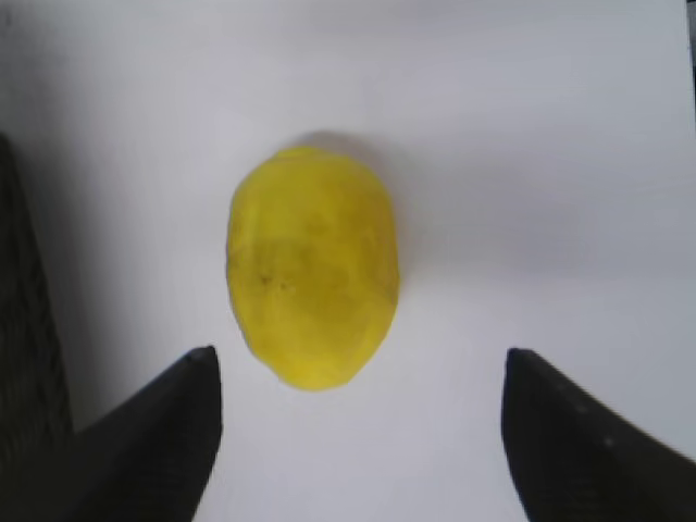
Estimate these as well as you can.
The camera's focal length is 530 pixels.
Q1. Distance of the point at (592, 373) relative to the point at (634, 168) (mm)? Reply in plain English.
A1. The point at (592, 373) lies at a distance from the point at (634, 168) of about 82 mm.

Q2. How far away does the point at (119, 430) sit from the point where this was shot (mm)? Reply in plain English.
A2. Seen from the camera, the point at (119, 430) lies at a depth of 83 mm.

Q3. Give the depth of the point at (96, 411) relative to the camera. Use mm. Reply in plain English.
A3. The camera is separated from the point at (96, 411) by 253 mm.

